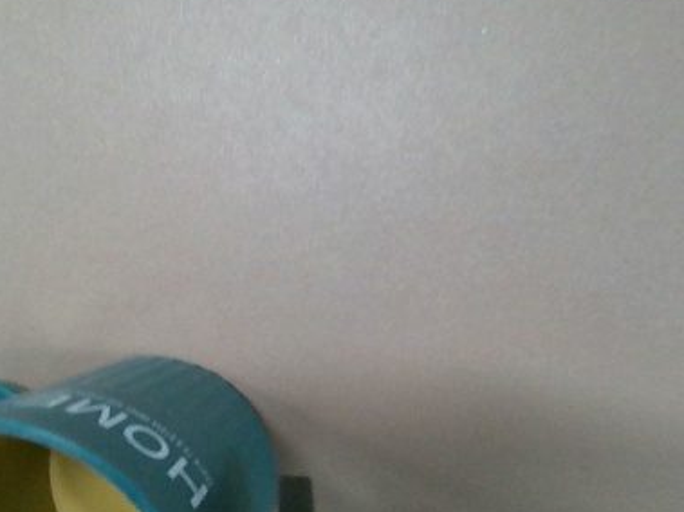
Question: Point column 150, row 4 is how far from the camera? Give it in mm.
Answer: 210 millimeters

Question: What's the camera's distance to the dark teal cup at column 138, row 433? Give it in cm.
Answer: 14 centimeters

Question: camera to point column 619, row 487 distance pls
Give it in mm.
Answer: 204 millimeters

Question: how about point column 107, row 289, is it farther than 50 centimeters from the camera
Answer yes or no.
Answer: no

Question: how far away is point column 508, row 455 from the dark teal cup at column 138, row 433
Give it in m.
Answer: 0.11 meters

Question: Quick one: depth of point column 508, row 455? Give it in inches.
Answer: 8 inches

